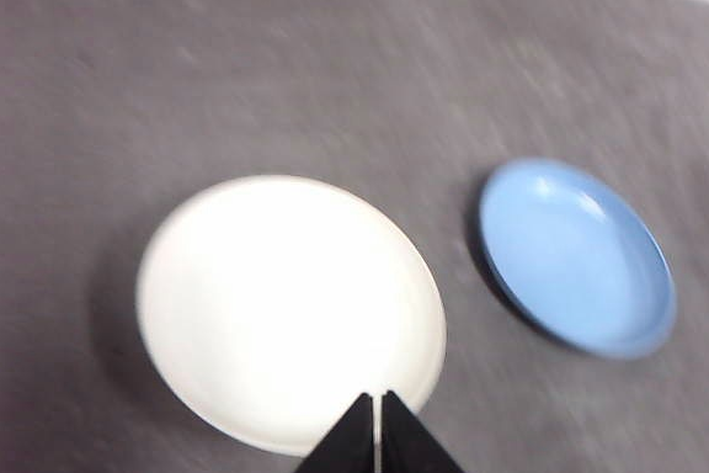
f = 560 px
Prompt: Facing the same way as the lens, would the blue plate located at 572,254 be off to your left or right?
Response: right

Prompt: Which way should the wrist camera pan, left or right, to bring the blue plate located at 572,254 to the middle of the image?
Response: right

